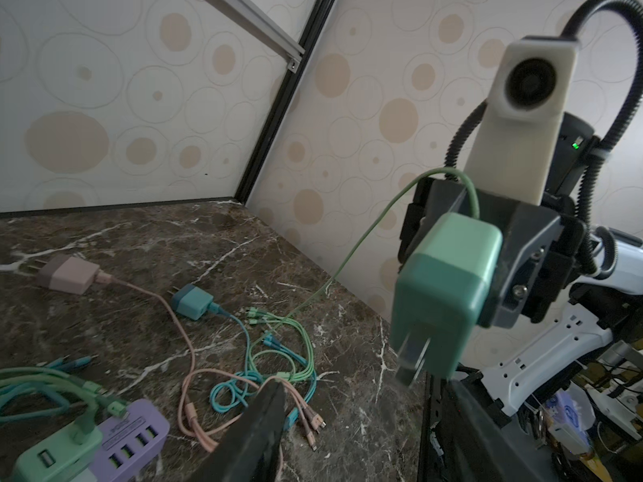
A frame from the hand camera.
Answer false or true: the purple power strip is to the left of the green charger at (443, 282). true
If depth is the z coordinate along the optical axis, pointing away from the lens, is the depth of the green charger higher than that of the purple power strip? no
As seen from the camera, a string stretched from the gripper to the purple power strip would run in which direction, right or left? left
If a sensor reports each object's distance from the lens in meters, which reading would be lower, the green charger or the purple power strip? the green charger
To push the green charger off the farther of the photo's left and right edges, which side of it do I poke, right or left? right
